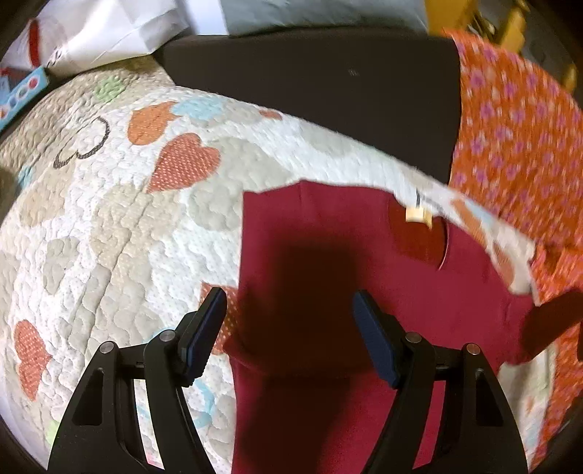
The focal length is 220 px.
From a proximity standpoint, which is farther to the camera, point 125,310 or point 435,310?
point 435,310

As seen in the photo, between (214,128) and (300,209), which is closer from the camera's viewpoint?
(300,209)

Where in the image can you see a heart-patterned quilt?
(109, 237)

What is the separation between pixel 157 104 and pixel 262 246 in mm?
315

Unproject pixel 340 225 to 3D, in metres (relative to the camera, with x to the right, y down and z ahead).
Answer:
(0.053, -0.014, 0.228)

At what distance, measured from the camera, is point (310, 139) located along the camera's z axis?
30.4 centimetres

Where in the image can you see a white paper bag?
(102,32)

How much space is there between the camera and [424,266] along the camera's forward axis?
228 mm

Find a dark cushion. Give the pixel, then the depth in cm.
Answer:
(310, 80), 30.6 cm

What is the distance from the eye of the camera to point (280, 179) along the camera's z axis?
0.26m

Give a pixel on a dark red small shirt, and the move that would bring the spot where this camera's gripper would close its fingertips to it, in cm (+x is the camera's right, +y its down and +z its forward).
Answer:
(328, 255), offset (3.8, -1.9, 8.0)

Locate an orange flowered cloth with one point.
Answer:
(517, 127)

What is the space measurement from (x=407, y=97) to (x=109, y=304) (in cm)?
48.0

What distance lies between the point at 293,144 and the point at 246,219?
0.466 ft

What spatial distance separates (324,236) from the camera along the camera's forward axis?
0.716ft

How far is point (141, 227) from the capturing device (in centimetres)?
19.7

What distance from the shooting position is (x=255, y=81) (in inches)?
12.88

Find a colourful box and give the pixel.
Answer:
(22, 95)

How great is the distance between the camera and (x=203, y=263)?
0.20 meters

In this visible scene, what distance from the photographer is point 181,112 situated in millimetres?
278

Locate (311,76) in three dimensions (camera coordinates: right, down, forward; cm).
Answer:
(3.8, -26.8, 30.1)

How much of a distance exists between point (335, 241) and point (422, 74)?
306mm

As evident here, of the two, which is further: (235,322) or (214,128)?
(214,128)
